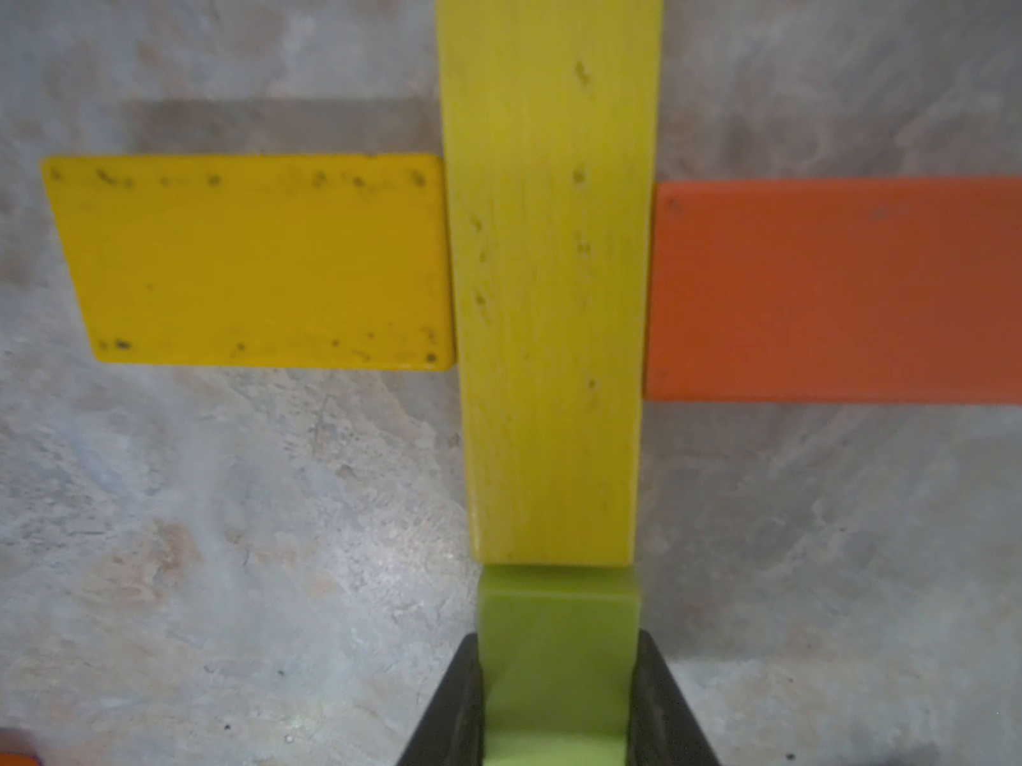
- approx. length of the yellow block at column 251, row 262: 2.4 inches
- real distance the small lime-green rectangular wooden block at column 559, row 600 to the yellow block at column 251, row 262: 2.8 inches
